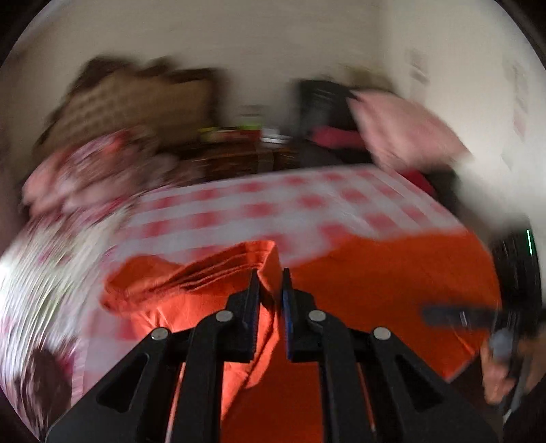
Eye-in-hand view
Q: The surface at <302, 65> or the surface at <188, 387>, which one's closer? Return JSON.
A: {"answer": "surface at <188, 387>"}
Q: which of the surface at <145, 115> and the surface at <123, 354> does the camera see from farther away
Return JSON.
A: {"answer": "surface at <145, 115>"}
Q: Depth reading at the surface at <155, 110>? Report lengths in mm. A rough figure will do. Return JSON.
A: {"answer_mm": 1193}
Q: does the surface at <400, 82> sit further than 600 millimeters away from the lens
Return JSON.
A: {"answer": true}
Q: Report the point-to-point distance between the surface at <188, 387> and the surface at <155, 110>. Report lengths in mm. A rough figure will do. Return JSON.
A: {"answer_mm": 1664}
